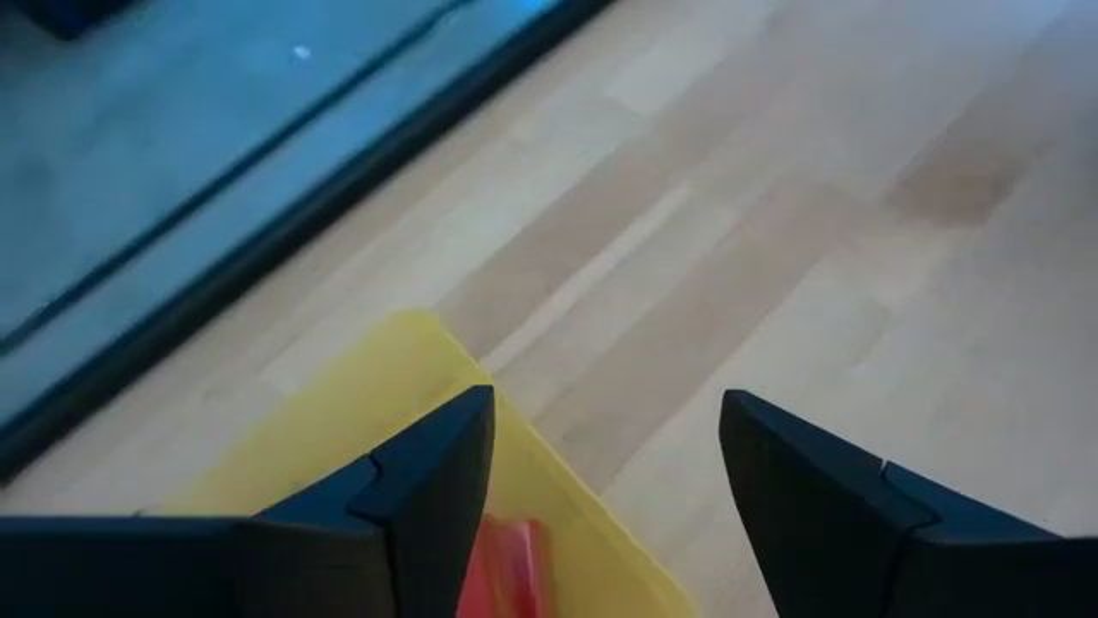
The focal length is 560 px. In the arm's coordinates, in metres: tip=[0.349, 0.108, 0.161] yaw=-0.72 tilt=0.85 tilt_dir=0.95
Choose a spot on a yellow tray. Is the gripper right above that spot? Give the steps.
Yellow tray: at (371, 421)
Where the gripper would land: (618, 528)
Offset right in the image ≈ -0.129 m
Offset up in the image ≈ 0.057 m
Image right, in the arm's axes = (cos(yaw), sin(yaw)) = (cos(-0.72), sin(-0.72)) = (0.752, -0.659)
Image up, in the arm's axes = (-sin(yaw), cos(yaw)) = (0.659, 0.752)
Move = offset right × image right + offset up × image up = -0.129 × (0.752, -0.659) + 0.057 × (0.659, 0.752) = (-0.059, 0.128) m
New position = tip + move = (0.349, 0.108) + (-0.059, 0.128) = (0.290, 0.236) m
Length of the move = √((-0.059)² + 0.128²) = 0.141 m
Lined up (within 0.02 m)? 0.141 ≥ 0.02, so no
